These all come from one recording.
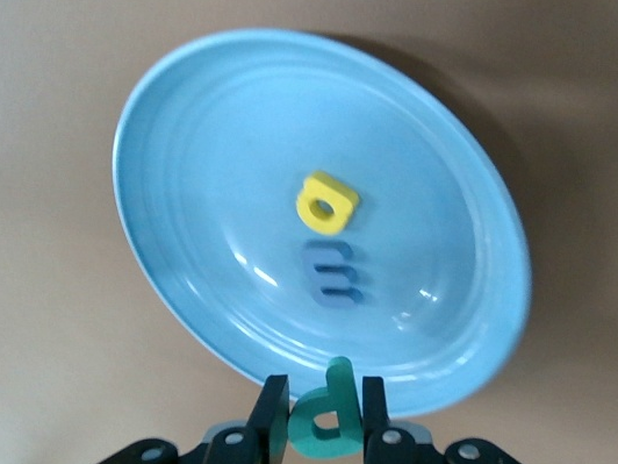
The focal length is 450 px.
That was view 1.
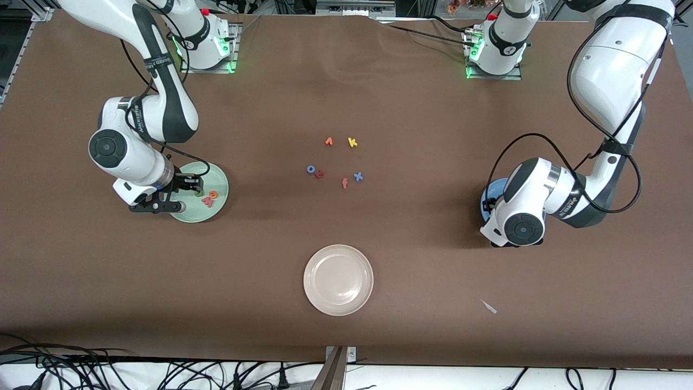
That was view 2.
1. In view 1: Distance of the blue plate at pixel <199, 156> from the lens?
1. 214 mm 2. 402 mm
1.
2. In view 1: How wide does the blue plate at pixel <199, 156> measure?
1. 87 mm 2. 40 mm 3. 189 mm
3.
